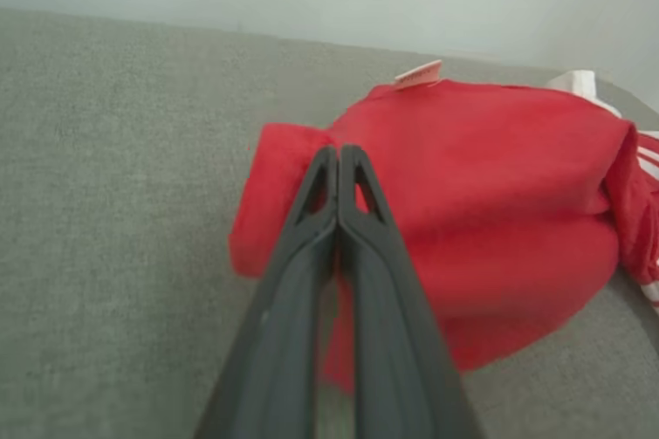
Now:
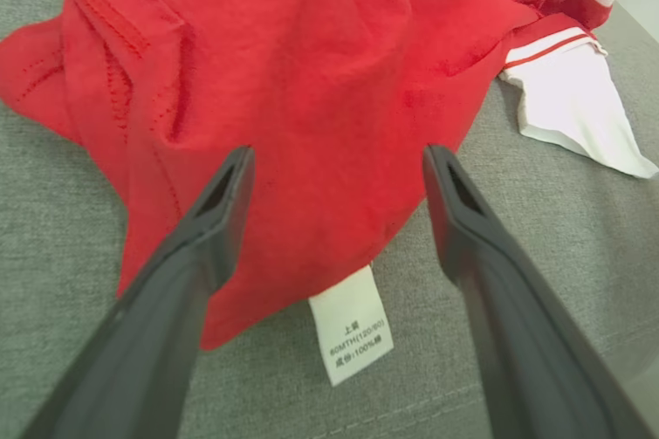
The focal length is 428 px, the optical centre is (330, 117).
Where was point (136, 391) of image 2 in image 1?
on the gripper
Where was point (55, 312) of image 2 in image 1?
out of view
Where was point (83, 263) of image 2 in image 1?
out of view
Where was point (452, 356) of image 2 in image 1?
out of view
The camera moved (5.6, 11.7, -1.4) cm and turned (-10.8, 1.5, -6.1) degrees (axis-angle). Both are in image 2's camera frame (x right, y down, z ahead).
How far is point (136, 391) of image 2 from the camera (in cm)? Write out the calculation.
In image 1: it moves with the camera, so can't triangulate
Estimated depth: about 5.5 cm
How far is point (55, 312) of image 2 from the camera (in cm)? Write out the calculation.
In image 1: out of view, so can't triangulate
Estimated depth: about 11.5 cm
